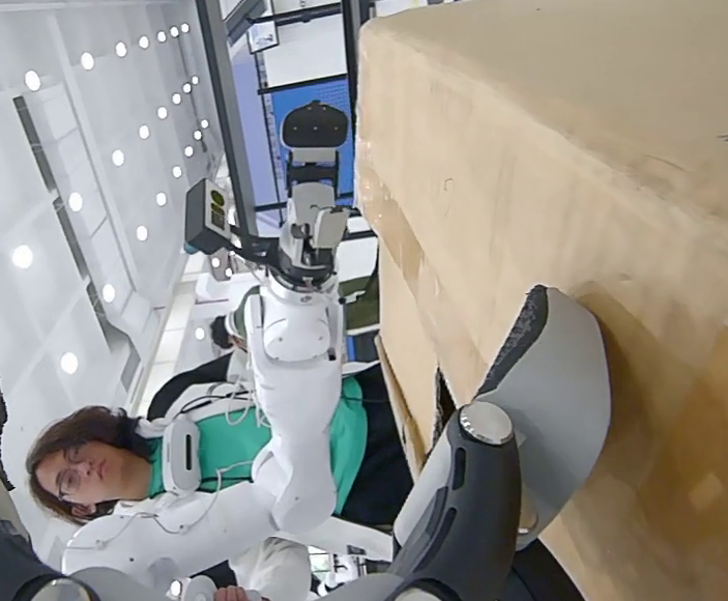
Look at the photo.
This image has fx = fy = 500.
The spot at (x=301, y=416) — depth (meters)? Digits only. 0.619
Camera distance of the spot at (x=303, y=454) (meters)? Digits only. 0.650
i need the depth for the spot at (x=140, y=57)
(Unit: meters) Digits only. 5.612
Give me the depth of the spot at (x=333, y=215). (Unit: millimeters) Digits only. 389
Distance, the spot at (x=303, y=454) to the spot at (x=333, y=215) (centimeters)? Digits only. 37.9
